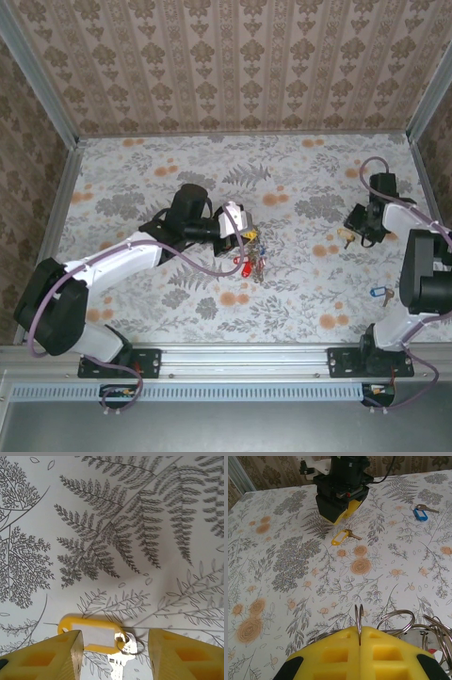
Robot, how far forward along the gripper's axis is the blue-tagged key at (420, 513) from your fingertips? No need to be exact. 355 millimetres
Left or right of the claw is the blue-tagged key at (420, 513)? right
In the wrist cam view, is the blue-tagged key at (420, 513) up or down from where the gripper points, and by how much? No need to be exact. 4 millimetres up
